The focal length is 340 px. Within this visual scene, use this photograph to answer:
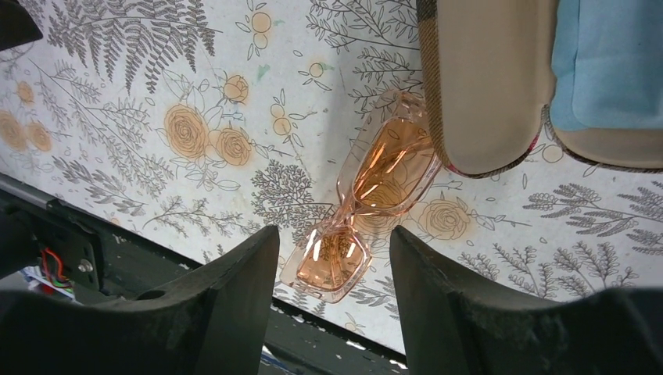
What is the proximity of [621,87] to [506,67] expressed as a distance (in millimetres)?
44

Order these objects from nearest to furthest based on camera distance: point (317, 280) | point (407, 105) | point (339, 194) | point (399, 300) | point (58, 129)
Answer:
point (399, 300) < point (407, 105) < point (339, 194) < point (317, 280) < point (58, 129)

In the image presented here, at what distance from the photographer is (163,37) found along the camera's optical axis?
0.731ft

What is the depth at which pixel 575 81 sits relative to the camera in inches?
5.79

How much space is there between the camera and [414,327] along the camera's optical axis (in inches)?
4.14

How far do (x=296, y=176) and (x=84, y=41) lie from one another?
0.626ft

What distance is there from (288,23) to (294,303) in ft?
0.654

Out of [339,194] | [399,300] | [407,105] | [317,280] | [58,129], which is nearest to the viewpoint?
[399,300]

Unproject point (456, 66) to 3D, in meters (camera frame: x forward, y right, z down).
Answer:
(0.128, 0.046, -0.048)

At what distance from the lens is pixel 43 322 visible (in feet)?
0.117

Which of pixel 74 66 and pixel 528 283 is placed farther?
pixel 74 66

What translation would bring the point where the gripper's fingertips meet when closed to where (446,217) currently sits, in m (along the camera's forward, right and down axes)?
(0.049, 0.067, -0.003)

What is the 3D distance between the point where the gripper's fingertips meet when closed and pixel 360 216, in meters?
0.071

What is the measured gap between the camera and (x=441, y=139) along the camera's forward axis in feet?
0.444

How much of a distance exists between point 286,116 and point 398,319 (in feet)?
0.520

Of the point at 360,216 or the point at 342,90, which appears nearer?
the point at 342,90

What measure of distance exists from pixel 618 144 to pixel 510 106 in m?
0.044

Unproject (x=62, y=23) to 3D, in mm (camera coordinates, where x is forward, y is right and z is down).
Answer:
(249, -202, -125)

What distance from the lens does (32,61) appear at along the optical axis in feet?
0.902

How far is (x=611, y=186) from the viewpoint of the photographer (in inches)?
6.42

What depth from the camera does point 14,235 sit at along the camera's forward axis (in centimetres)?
33.1

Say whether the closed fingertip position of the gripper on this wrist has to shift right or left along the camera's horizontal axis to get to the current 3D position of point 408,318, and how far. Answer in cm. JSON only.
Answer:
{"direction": "right", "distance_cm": 2.6}

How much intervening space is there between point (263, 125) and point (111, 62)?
132 mm

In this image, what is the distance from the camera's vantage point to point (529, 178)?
0.175m

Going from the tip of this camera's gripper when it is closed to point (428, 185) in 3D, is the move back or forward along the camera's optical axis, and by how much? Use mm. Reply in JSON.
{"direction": "forward", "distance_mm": 46}

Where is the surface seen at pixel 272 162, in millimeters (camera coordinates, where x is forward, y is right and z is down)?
(228, -42, -19)

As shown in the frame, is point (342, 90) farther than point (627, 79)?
Yes
